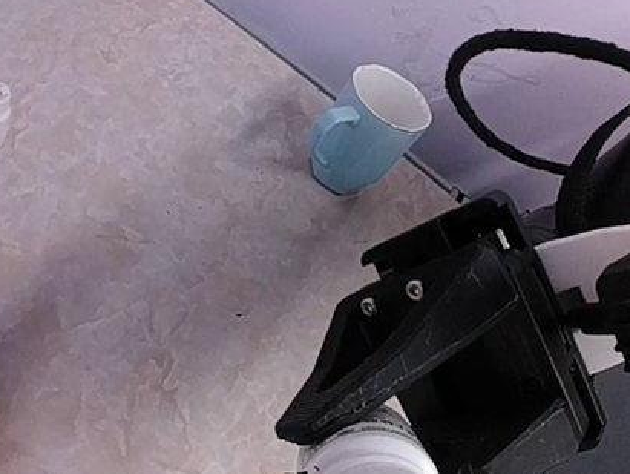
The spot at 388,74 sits 488 mm from the camera.
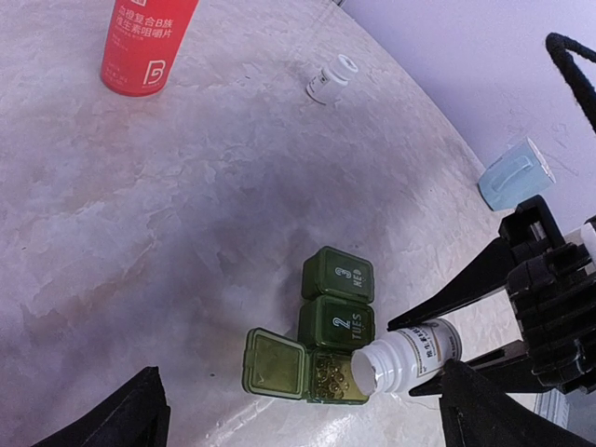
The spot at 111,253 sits 147 mm from the camera.
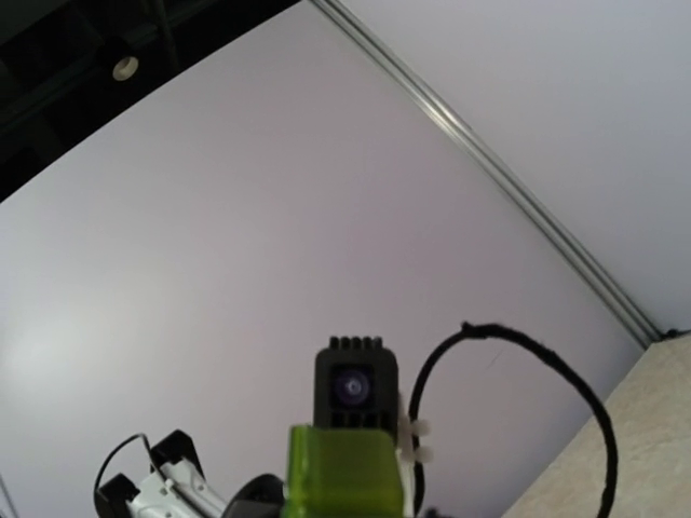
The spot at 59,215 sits 869 mm from the camera.
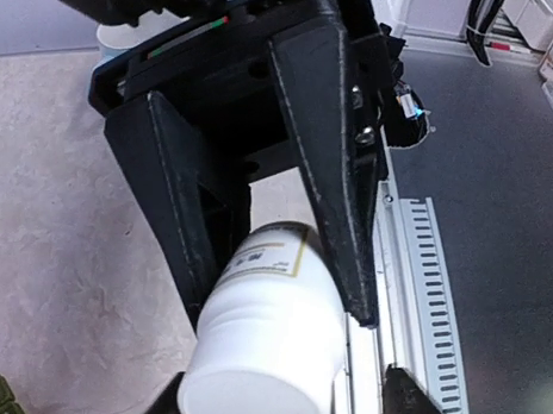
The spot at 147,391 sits 339 mm from the camera.
